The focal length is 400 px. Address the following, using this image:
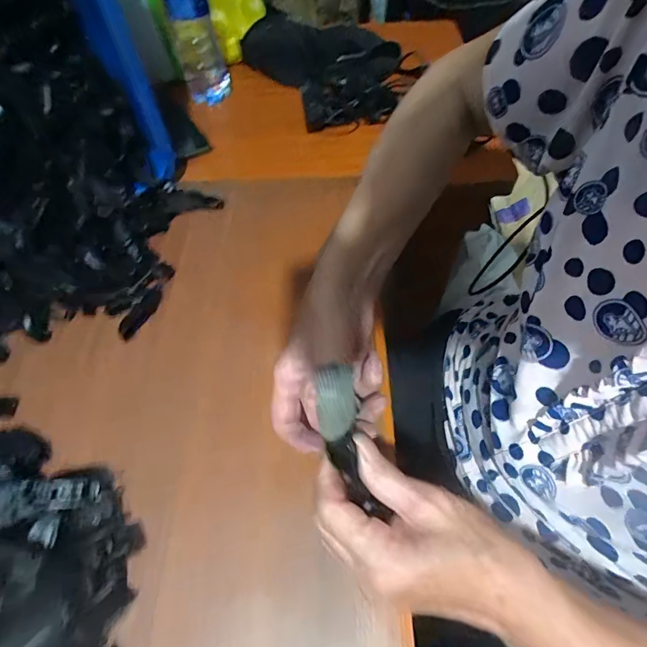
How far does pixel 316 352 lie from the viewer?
282 millimetres

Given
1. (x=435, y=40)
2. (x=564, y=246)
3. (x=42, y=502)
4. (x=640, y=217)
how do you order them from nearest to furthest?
(x=640, y=217)
(x=564, y=246)
(x=42, y=502)
(x=435, y=40)

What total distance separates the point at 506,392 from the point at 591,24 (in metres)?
0.264

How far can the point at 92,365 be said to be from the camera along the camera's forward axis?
0.410 meters

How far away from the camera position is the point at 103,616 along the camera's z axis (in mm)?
274

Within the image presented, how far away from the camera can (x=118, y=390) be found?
40.3 centimetres

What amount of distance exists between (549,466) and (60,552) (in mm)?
363

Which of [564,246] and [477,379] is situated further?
[477,379]

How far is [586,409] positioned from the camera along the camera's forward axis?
10.64 inches

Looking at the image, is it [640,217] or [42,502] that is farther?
[42,502]

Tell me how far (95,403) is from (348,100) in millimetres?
530

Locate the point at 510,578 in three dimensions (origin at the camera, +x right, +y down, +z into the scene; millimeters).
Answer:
(94, 128, 201)

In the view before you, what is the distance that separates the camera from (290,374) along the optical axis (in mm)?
281

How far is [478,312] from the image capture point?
492 millimetres

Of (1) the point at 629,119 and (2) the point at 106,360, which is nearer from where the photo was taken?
(1) the point at 629,119

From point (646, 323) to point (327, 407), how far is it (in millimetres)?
189

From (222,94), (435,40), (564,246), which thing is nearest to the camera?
(564,246)

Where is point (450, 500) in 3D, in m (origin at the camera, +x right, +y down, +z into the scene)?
(0.069, 0.097, 0.220)

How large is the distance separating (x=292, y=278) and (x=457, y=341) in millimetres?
207

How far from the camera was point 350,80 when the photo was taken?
0.584 m

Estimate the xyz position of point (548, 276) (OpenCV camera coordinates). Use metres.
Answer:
(0.161, -0.034, 0.286)

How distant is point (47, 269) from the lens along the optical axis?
1.410 ft

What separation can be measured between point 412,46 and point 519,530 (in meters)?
0.928
